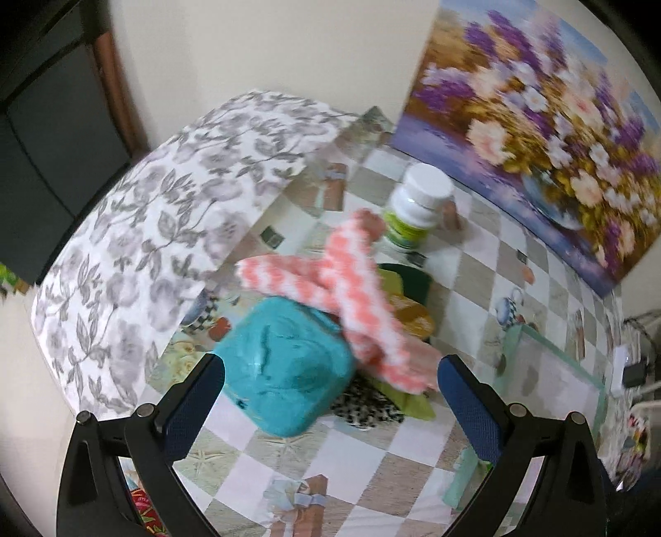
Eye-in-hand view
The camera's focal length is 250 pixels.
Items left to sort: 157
Can you tell me which is farther away, the teal pouch located at [285, 368] or the white-capped bottle located at [417, 207]?
=> That would be the white-capped bottle.
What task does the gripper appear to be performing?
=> The gripper appears to be reaching towards a pile of soft items on a table, possibly to pick one up.
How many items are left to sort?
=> There are 157 items left to sort.
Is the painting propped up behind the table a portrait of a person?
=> No, the painting does not depict a person; it shows a floral arrangement.
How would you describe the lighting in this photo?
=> The scene is lit brightly enough for the objects on the table to be seen clearly.
